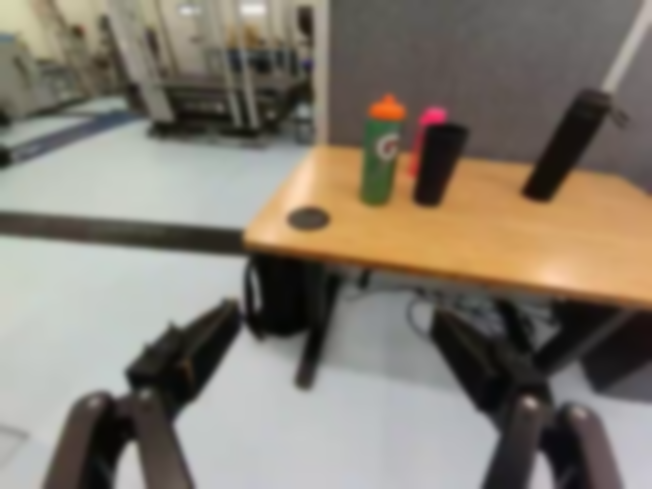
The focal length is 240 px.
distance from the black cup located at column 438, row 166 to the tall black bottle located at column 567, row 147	317 millimetres
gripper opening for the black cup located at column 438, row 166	75 millimetres
